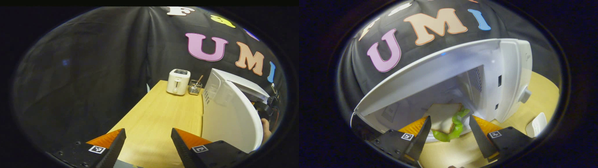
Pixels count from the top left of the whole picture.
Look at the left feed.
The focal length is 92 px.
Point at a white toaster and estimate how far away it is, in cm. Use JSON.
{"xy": [178, 81], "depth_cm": 50.8}
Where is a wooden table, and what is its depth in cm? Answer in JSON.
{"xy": [163, 118], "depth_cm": 40.1}
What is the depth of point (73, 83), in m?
0.320
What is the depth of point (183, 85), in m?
0.516
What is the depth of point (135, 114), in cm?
41.3
